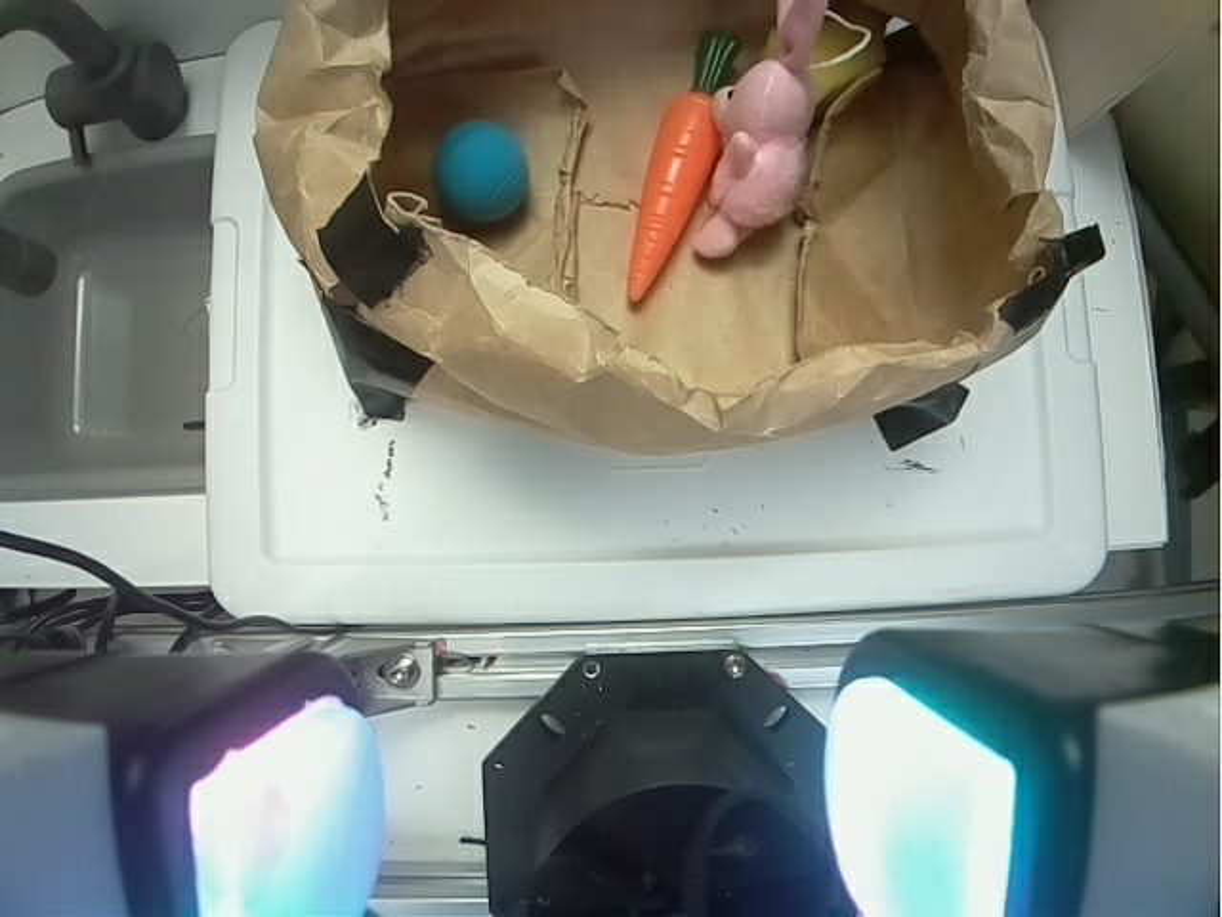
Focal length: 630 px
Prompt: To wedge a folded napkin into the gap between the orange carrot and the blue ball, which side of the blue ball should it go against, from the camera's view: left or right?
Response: right

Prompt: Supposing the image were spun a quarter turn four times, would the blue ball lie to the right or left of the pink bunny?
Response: left

